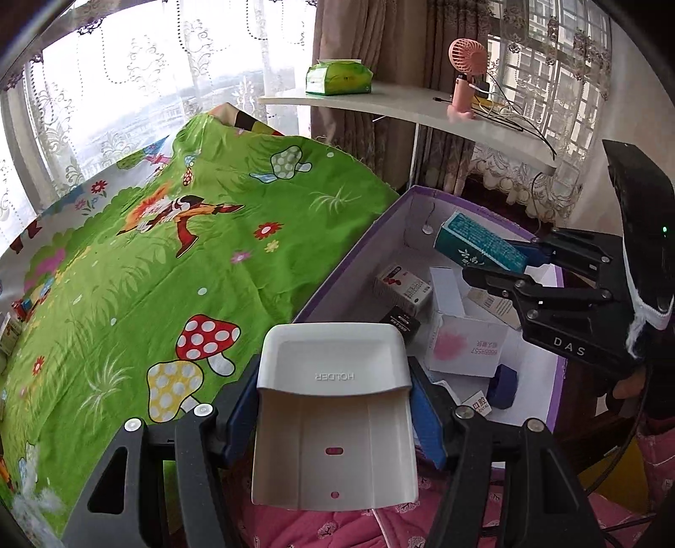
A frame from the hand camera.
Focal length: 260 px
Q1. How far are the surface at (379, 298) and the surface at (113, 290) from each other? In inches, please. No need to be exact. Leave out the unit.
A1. 14

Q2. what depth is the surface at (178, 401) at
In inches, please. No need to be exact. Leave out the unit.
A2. 7

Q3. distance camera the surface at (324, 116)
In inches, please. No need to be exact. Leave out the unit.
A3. 32

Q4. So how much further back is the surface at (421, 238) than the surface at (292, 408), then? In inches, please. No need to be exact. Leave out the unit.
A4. 12

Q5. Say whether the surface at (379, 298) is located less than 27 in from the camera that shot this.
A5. yes

